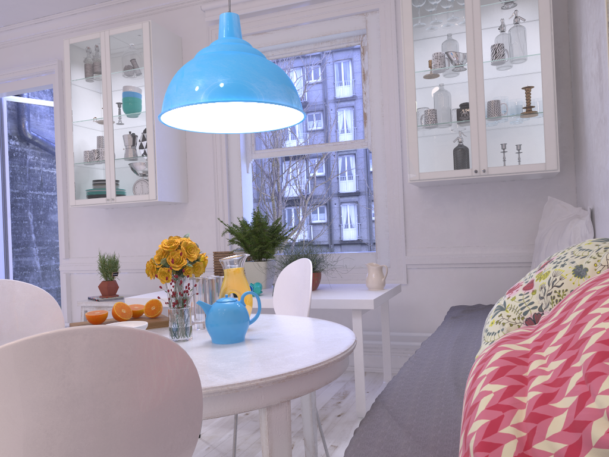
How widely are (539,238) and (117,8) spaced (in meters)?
3.70

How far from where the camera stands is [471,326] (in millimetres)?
2524

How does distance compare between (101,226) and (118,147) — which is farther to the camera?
(101,226)

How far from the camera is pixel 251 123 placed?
7.58 ft

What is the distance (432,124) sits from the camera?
3.10 meters

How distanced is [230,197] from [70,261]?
1638 mm

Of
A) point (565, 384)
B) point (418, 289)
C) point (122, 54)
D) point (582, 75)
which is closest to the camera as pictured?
point (565, 384)

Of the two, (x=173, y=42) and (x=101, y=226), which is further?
(x=101, y=226)

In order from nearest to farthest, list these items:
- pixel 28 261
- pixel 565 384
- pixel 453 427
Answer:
pixel 565 384
pixel 453 427
pixel 28 261

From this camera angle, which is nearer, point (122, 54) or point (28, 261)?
point (122, 54)

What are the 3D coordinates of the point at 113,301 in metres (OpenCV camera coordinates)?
(-1.34, 0.52, 3.71)

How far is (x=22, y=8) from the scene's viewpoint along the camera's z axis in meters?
4.40

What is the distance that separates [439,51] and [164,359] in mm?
2763

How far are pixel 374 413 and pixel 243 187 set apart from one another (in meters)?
2.87

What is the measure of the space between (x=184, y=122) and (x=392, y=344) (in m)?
2.11

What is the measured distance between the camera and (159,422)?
2.73ft

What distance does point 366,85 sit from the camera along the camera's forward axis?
378 cm

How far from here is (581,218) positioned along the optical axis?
111 inches

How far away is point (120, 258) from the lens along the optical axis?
4.40 metres

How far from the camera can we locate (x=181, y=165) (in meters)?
4.09

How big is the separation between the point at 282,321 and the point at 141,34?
2.77m

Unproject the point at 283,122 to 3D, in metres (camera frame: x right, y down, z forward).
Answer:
(-0.09, -0.45, 2.24)

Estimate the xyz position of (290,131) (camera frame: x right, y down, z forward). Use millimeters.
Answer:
(-106, -739, 4009)
